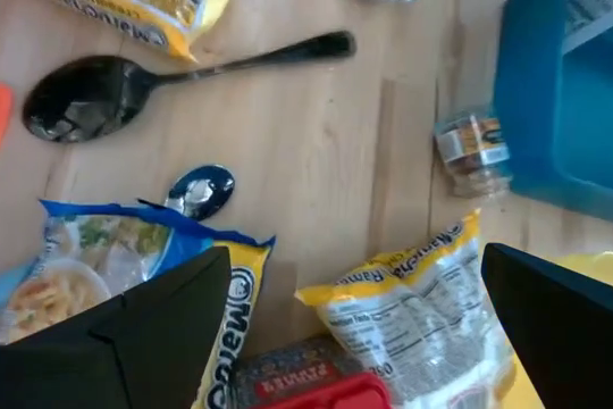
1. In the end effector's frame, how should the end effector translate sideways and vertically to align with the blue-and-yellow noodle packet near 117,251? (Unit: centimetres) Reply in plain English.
To center the blue-and-yellow noodle packet near 117,251 on the tool axis, the gripper moves 10.8 centimetres to the left and 2.4 centimetres down.
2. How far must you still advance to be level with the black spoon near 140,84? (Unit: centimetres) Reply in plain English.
Ignoring sideways offset, the black spoon near 140,84 is ahead of the fingertips along the approach axis by 12.0 centimetres.
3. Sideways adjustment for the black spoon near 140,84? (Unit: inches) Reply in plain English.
The left/right displacement of the black spoon near 140,84 relative to the tool tip is 4.6 inches to the left.
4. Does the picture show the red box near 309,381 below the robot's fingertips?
Yep.
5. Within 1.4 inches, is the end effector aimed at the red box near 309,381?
Nope.
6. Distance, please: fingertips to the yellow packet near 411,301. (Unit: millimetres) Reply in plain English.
The separation between the fingertips and the yellow packet near 411,301 measures 102 millimetres.
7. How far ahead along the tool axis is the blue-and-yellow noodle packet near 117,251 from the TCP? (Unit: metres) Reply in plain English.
For the fingertips to be even with the blue-and-yellow noodle packet near 117,251, the arm must advance 0.053 metres.
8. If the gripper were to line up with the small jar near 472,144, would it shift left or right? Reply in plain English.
To center on the small jar near 472,144, the arm must translate right.
